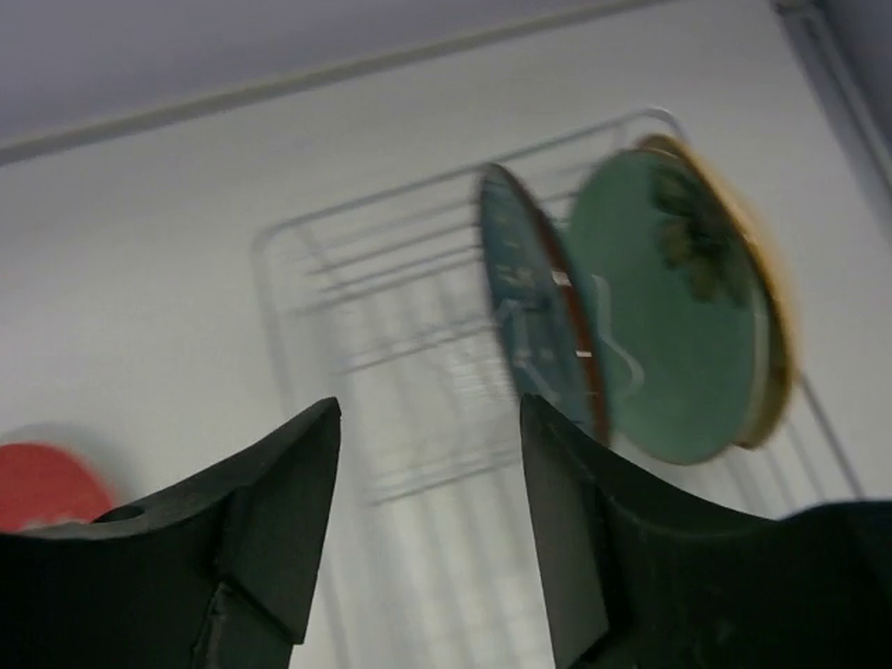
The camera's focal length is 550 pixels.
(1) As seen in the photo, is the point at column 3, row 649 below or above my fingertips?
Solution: Below.
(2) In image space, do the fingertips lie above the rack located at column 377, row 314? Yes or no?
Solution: No.
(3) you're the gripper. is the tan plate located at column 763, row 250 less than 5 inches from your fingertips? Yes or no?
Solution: No.
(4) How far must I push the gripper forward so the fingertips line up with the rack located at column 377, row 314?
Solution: 236 millimetres.
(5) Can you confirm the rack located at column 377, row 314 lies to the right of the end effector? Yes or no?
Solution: No.
